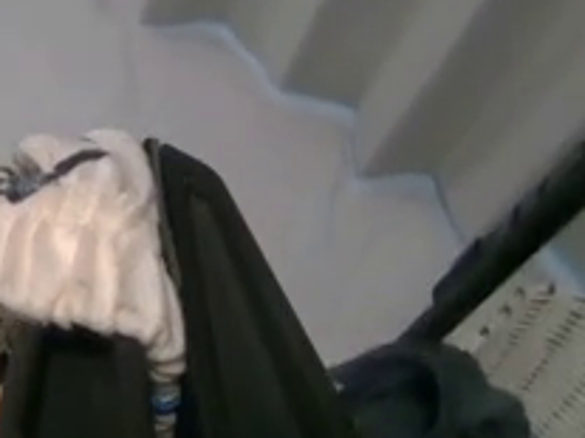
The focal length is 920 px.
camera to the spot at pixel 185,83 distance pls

Estimated at 143.0 centimetres.

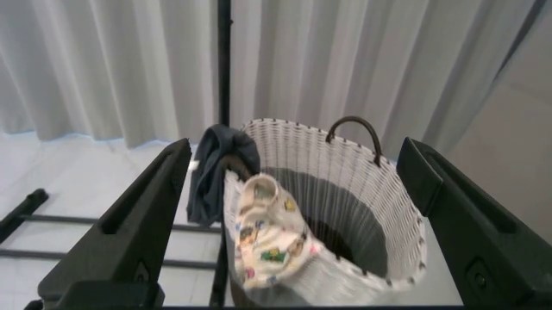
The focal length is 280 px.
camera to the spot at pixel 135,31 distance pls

Estimated at 114.3 centimetres.

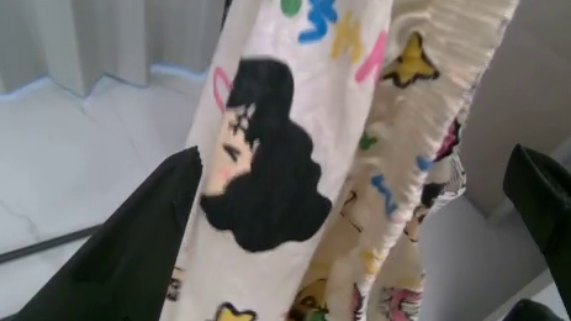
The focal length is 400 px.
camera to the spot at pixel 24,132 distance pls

Estimated at 114.2 centimetres.

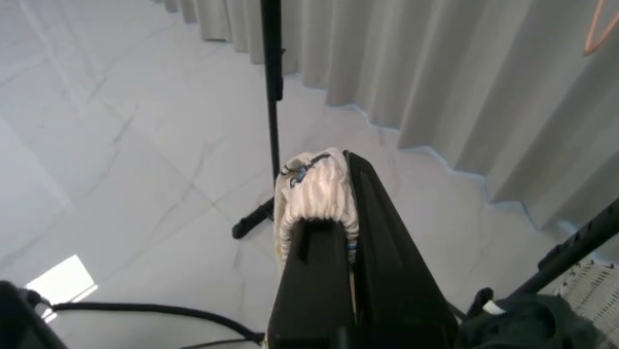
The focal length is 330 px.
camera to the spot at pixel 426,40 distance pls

Estimated at 116.6 centimetres.

